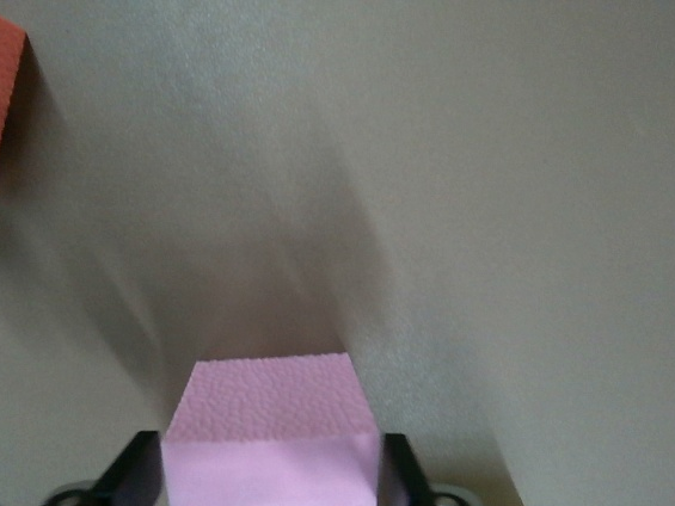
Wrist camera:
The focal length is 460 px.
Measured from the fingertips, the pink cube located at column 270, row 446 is 4.1cm away.
